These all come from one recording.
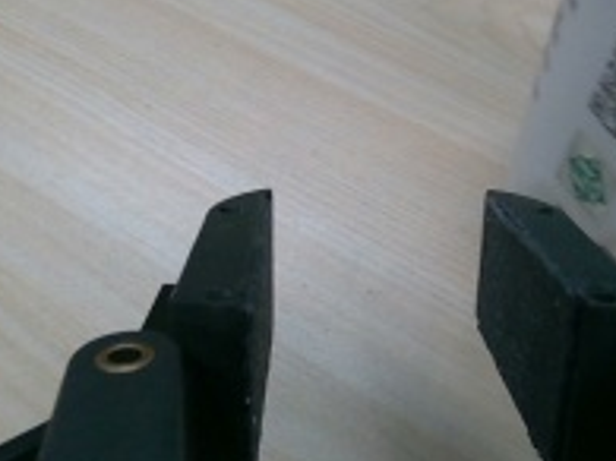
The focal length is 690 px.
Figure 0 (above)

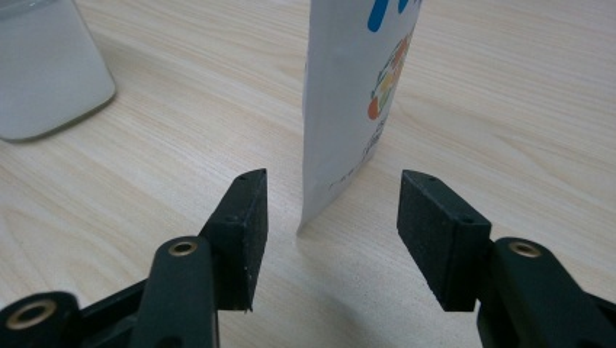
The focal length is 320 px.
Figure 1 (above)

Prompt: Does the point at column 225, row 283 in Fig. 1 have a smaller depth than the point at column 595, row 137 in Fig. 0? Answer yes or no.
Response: Yes.

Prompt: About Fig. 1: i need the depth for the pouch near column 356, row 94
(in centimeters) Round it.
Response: 11 cm.

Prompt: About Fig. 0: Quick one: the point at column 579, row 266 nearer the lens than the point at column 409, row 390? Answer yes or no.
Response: Yes.

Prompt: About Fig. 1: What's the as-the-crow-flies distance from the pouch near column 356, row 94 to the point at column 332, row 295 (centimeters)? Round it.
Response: 8 cm.

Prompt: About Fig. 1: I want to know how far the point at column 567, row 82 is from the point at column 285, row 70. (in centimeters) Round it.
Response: 22 cm.

